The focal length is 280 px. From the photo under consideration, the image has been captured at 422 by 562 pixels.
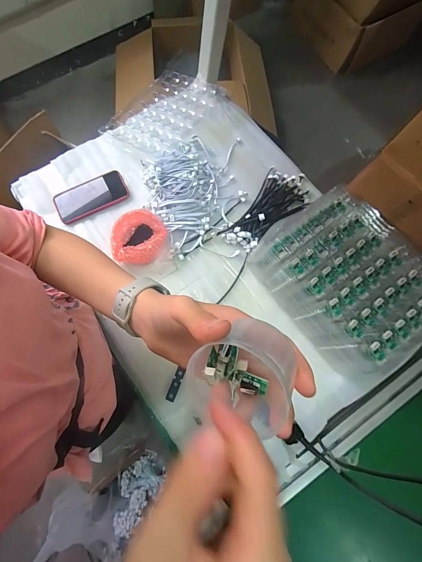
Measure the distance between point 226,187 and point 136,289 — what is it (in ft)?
1.50

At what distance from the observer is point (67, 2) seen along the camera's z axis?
4.605 ft

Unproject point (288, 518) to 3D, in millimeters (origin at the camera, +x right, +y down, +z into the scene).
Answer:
(288, 947, 1274)

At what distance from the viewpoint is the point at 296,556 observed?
1.16 metres

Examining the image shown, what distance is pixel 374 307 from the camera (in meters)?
0.53

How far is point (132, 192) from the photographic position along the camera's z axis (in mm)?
627

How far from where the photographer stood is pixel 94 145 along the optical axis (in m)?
0.63

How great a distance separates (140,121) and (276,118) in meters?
1.33

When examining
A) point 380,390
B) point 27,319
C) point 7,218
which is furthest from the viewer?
point 380,390

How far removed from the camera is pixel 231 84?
4.500 feet

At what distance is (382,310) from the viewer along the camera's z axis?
529 millimetres

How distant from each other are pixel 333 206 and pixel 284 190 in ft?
0.44

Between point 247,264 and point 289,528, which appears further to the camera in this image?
point 289,528

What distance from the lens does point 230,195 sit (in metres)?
0.65

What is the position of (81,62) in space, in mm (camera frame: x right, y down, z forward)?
(-882, -1481, 1673)

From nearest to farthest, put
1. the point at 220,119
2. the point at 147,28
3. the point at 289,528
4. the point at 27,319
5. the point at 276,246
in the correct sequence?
1. the point at 27,319
2. the point at 276,246
3. the point at 220,119
4. the point at 289,528
5. the point at 147,28

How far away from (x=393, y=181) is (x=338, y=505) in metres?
1.40

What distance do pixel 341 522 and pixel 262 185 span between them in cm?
127.0

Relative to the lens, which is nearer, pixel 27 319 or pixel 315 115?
pixel 27 319

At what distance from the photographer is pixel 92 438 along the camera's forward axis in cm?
41.9

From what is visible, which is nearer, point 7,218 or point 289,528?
point 7,218

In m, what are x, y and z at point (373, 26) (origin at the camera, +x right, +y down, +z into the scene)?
(0.893, -1.461, 1.650)

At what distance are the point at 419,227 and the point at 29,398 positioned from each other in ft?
5.62
